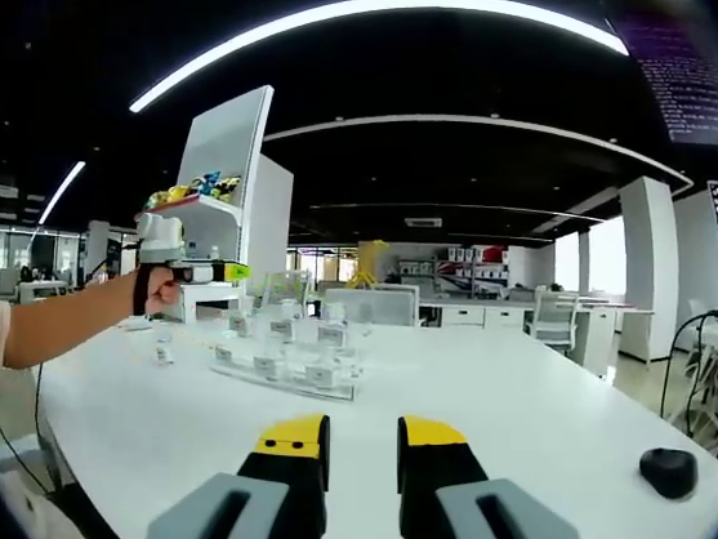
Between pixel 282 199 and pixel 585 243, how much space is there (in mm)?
6102

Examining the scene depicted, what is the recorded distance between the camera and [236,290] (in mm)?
1247

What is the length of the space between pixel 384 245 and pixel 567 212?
4.452 metres

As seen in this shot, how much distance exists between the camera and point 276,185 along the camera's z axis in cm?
360.7

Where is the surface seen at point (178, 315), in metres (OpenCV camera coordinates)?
(-0.759, 0.179, 0.949)

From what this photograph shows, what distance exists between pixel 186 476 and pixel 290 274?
2.174 meters

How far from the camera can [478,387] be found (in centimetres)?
46.3

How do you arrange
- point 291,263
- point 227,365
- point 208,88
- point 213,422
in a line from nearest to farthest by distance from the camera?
point 213,422
point 227,365
point 208,88
point 291,263

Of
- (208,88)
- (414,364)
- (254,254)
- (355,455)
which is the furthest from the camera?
(254,254)

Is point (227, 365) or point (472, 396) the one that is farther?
point (227, 365)

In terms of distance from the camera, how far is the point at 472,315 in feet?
7.564

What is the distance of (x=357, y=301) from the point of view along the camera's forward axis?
1349mm

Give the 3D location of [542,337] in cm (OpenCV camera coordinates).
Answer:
(169.5, 60.4, 205.0)

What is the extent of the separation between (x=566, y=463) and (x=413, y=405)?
0.268 metres

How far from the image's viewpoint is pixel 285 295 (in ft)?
7.453

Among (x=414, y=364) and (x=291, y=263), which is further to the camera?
(x=291, y=263)

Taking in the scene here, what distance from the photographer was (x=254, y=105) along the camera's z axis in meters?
1.317

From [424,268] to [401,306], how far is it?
14.440ft

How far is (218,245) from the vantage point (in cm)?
128.5

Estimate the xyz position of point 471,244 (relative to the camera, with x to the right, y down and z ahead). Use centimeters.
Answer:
(237.6, -55.8, 543.4)

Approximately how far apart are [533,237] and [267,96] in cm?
567.7

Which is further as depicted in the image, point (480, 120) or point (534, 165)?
point (534, 165)

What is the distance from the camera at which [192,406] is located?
0.325m
